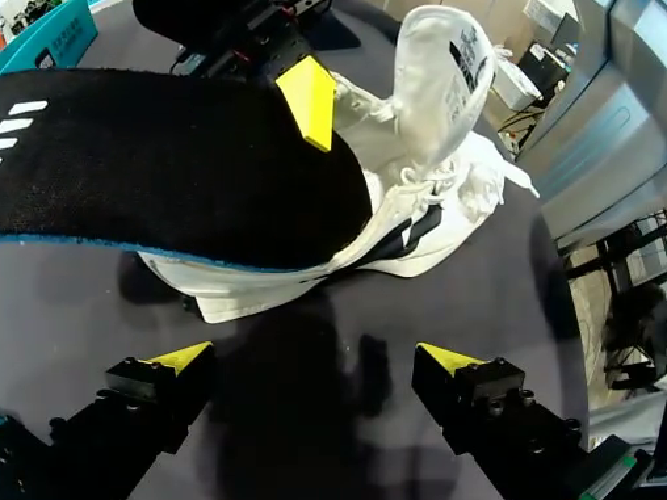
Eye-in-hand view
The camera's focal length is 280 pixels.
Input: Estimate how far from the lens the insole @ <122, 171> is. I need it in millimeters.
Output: Its depth is about 56 mm.
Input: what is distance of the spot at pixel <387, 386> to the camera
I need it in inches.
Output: Around 7.3 in.
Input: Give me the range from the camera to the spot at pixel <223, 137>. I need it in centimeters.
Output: 8.0 cm.
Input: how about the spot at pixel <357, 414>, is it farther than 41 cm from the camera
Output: No
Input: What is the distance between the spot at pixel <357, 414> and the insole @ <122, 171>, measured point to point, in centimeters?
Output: Approximately 19.8 cm.
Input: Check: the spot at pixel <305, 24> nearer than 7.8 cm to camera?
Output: No
